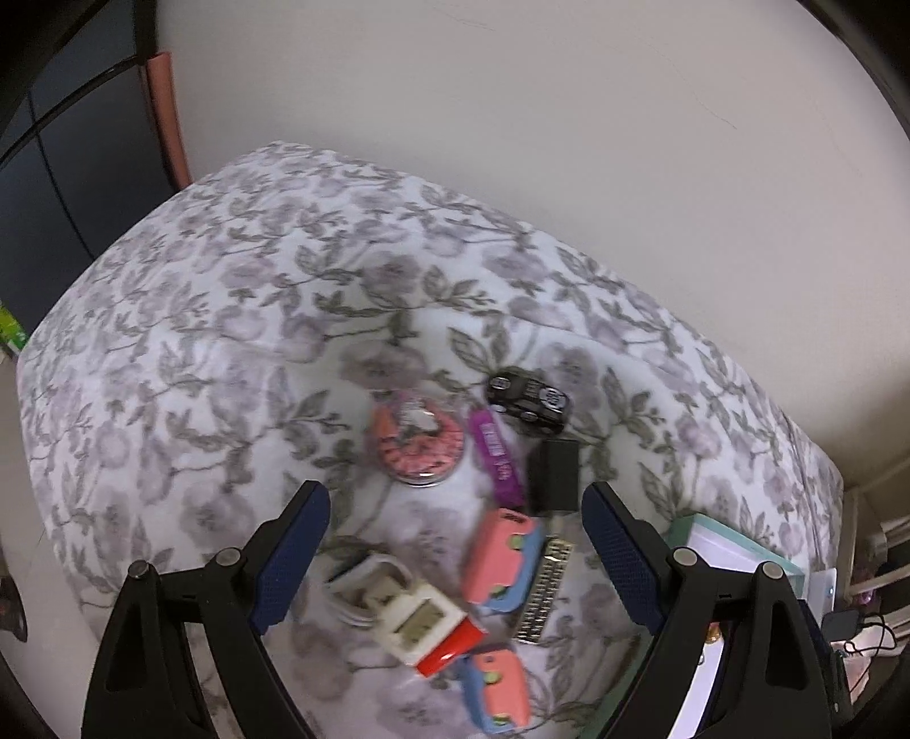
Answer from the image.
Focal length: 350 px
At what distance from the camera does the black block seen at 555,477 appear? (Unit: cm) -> 22.5
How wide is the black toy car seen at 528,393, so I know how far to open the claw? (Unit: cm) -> 3.7
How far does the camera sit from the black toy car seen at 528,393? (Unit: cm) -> 27.0
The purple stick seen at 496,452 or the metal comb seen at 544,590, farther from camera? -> purple stick
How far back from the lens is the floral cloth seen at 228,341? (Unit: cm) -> 27.7
